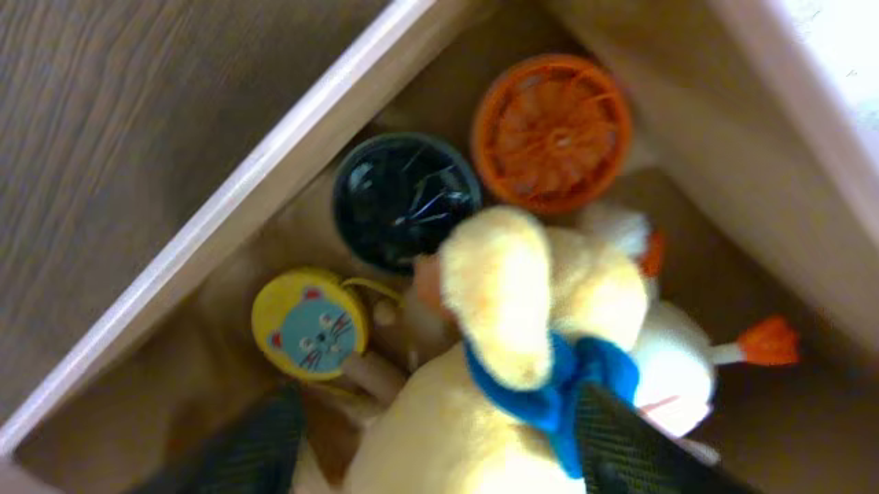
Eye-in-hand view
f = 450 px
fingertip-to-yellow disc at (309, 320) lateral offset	left: 2 inches
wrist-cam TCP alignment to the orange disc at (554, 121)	right: 1 inch, up: 2 inches
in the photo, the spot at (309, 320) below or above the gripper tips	above
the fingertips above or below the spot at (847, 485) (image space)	above
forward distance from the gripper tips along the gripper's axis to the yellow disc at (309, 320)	3 inches
